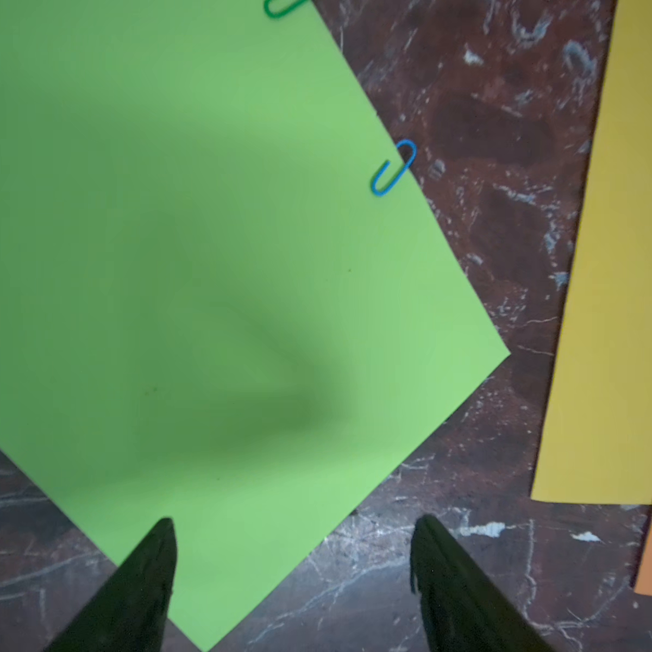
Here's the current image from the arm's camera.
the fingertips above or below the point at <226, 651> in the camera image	above
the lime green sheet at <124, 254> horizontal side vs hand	left
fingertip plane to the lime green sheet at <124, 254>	4.3 cm
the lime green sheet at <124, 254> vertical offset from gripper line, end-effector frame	5.6 cm up
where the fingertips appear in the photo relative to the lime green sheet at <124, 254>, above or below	below
